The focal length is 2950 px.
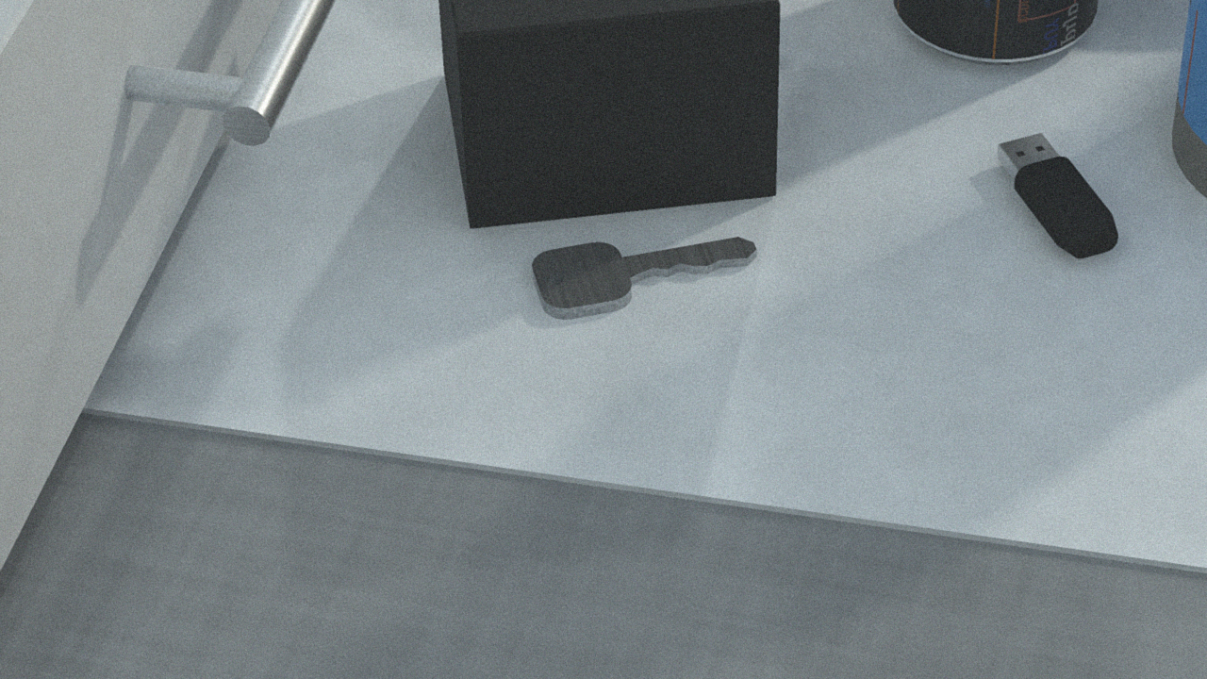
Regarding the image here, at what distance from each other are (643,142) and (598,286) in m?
0.04

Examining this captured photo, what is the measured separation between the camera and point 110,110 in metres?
0.65

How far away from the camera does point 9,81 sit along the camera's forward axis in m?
0.59

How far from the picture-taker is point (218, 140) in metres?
0.72

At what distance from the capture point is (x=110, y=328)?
26.11 inches

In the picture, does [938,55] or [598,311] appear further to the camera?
[938,55]

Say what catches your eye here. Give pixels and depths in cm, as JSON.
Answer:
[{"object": "plug", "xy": [1059, 196], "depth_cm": 70.5}, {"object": "key", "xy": [613, 275], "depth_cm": 69.6}]

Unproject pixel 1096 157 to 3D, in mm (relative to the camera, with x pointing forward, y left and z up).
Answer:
(729, -122, 45)

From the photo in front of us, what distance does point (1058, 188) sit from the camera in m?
0.71

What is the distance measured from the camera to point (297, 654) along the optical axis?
2.026 ft

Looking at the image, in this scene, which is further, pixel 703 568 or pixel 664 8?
pixel 664 8

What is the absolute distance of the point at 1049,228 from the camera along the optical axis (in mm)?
703

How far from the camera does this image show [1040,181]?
0.71m

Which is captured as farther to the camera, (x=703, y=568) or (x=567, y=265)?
(x=567, y=265)

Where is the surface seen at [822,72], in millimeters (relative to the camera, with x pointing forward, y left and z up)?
(757, -56, 69)

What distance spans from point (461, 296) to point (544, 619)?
10.3 centimetres

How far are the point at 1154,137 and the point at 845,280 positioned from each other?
95mm

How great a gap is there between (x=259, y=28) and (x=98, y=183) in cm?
11.0
